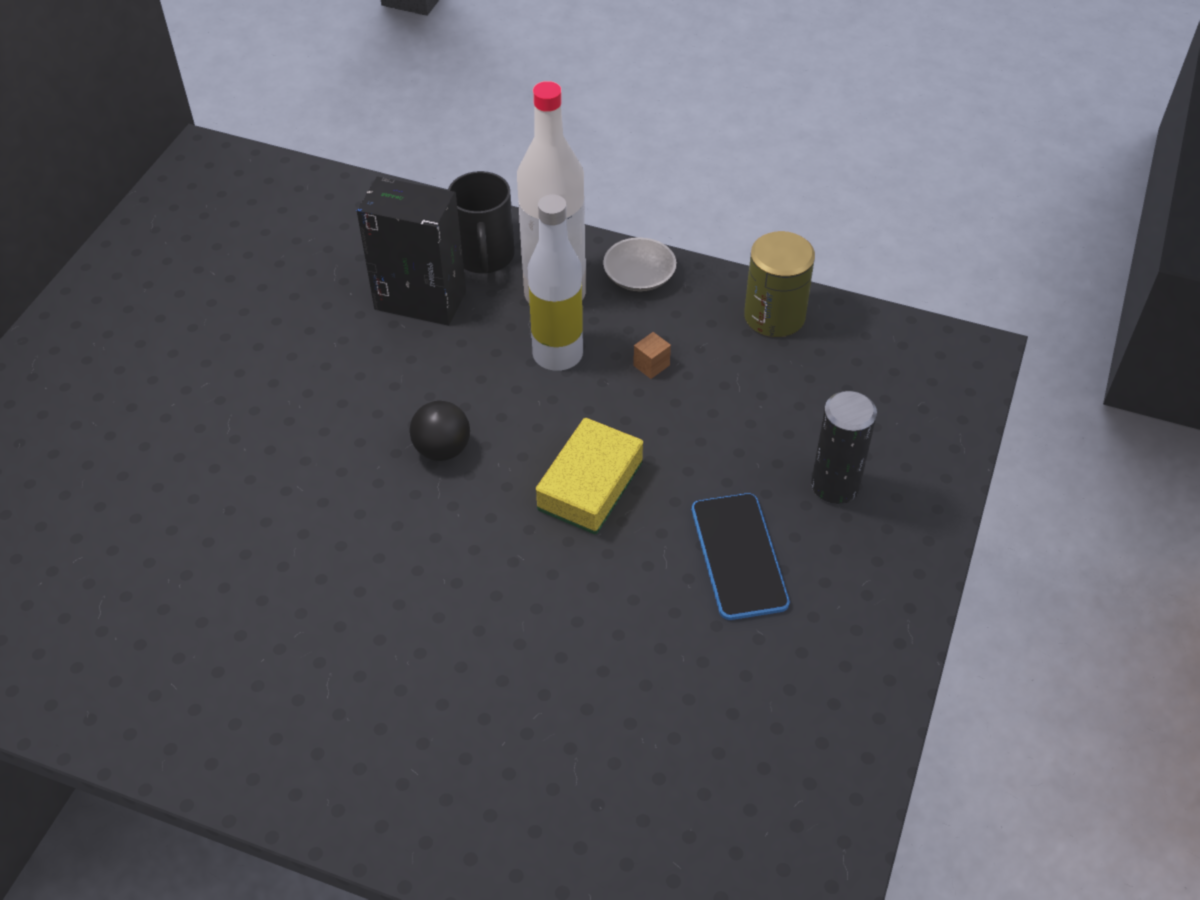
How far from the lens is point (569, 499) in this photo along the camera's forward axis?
1.50m

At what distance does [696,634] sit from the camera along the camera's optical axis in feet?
4.74

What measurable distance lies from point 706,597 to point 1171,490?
138.1 centimetres

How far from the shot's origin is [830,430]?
4.789ft

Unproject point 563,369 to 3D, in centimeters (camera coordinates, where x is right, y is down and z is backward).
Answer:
(-4.3, -9.5, -167.0)

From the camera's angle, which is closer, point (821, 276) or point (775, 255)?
point (775, 255)

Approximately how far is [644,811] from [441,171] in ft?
6.59

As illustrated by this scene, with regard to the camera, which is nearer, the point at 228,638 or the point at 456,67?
the point at 228,638

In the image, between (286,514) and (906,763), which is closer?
(906,763)

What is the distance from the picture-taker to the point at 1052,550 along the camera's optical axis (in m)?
2.44

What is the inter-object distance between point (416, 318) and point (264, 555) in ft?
1.22

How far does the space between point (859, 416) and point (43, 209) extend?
1007 mm

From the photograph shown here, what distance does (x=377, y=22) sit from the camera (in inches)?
133.90

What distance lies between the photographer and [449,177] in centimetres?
304.7

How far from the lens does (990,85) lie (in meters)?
3.24

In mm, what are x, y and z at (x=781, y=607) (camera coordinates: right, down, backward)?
(186, 161, -1454)

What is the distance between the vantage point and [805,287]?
1.65 meters
